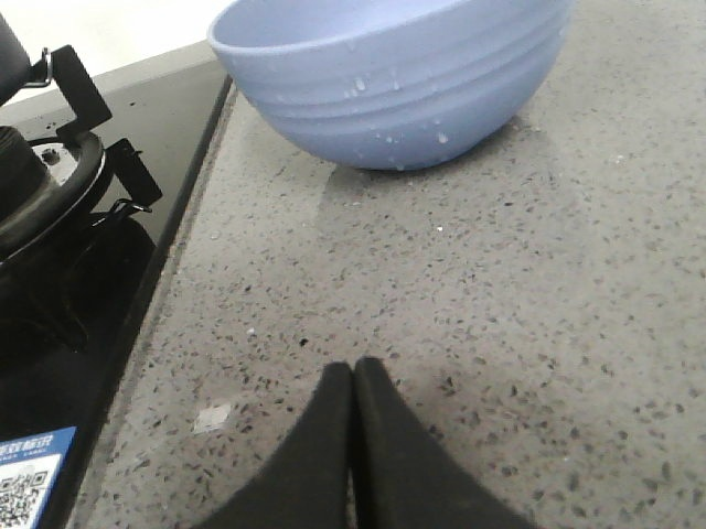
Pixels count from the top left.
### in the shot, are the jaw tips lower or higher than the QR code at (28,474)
The jaw tips are higher in the shot.

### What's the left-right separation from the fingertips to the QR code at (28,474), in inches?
Maybe 3.7 in to the left.

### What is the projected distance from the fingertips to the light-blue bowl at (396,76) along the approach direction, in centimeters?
6.8 cm in the pointing direction.

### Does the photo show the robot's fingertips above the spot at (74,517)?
Yes.

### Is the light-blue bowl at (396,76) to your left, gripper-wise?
no

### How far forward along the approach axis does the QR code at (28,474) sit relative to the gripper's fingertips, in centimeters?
2.7 cm forward.

